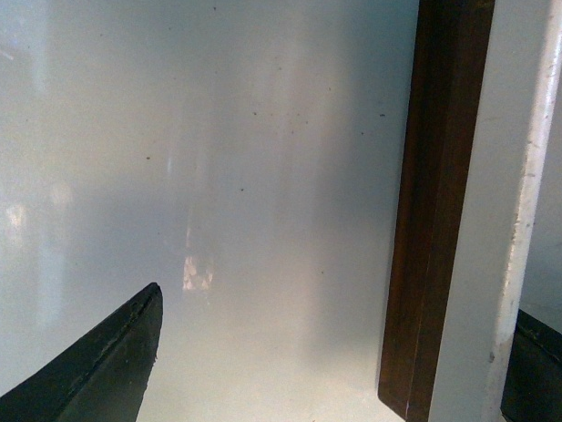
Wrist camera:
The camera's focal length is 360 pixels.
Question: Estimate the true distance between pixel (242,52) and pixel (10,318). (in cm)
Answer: Roughly 18.5cm

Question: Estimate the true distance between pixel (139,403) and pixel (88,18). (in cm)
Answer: Roughly 17.5cm

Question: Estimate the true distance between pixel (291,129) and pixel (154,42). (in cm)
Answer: Roughly 9.2cm

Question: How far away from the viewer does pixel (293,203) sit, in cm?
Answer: Roughly 24.0cm

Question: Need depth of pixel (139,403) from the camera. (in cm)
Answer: Roughly 8.9cm

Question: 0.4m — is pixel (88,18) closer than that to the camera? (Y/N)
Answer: Y

